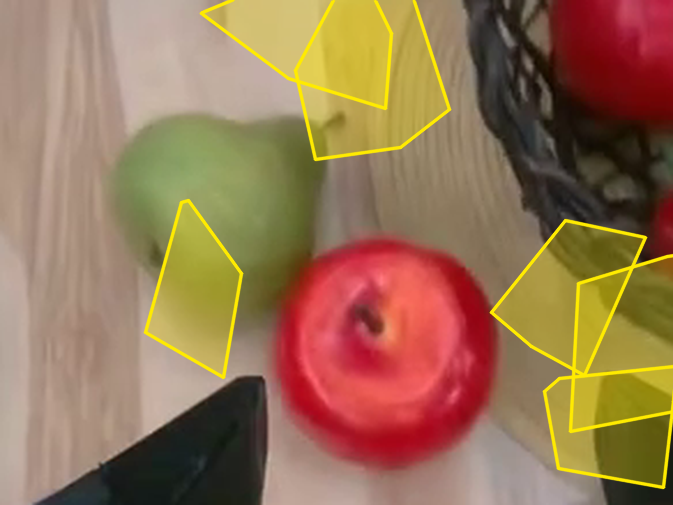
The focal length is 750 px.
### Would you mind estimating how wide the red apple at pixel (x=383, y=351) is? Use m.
0.072

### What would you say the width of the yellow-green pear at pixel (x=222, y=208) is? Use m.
0.071

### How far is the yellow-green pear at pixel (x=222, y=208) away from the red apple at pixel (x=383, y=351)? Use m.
0.072

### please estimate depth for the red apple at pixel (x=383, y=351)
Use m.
0.235

